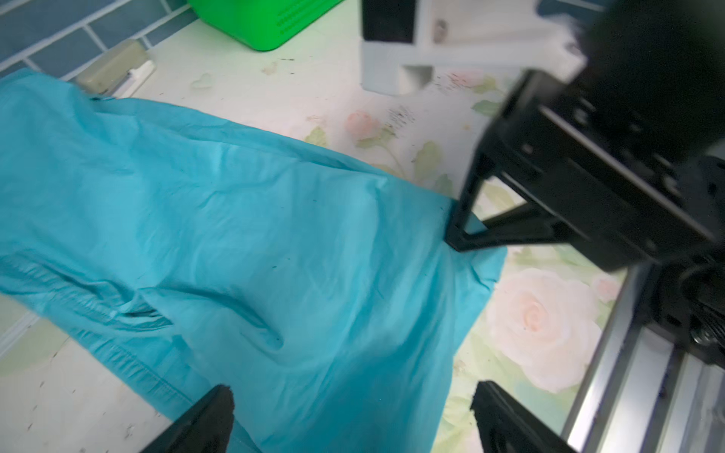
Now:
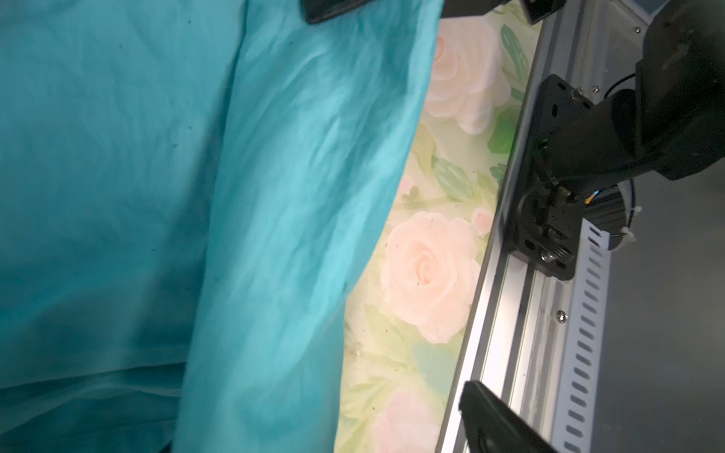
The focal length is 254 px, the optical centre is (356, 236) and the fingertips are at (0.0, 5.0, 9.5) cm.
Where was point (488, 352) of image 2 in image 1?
[609, 423]
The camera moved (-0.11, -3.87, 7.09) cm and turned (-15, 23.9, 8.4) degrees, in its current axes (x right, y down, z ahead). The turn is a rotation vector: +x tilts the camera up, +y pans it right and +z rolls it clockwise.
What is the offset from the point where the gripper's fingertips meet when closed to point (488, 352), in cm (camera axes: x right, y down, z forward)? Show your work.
Match in image 1: (609, 423)
Lens distortion: small
Without the rotation = (609, 423) rotated by (15, -23.9, -8.4) degrees = (451, 286)
Disparity in y = 286 - 352 = -66 px
Pixels from centre = 286 - 236 = 50 px
Depth = (focal length · move down - pixels from centre · move ahead) / disparity = (254 · (-3.87) - 50 · 7.09) / (-66) = (-982.98 - 354.5) / (-66) = -1337.48 / (-66) = 20.3 cm
Right of the camera ≈ 10.6 cm
Down from the camera ≈ 8.6 cm
From the fingertips = (right, down, depth) - fingertips = (10.6, 8.6, 20.3) - (0.0, 5.0, 9.5) = (10.6, 3.6, 10.8) cm
Would closing now pinch that exact spot? no
